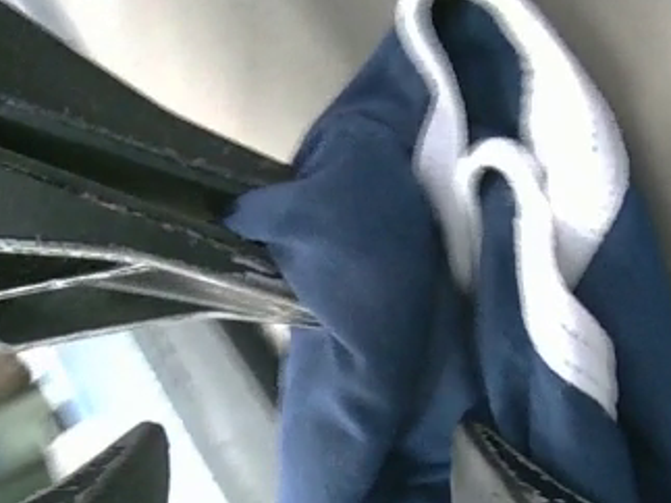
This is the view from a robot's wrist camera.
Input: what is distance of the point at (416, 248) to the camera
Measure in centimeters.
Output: It's 12.4 cm away.
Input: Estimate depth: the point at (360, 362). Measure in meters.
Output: About 0.126 m from the camera.
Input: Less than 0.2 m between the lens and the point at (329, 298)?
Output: yes
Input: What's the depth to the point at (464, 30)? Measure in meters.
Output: 0.121 m, roughly.
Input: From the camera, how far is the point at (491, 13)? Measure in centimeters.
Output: The point at (491, 13) sits about 11.4 cm away.
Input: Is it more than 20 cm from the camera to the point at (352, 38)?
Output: no
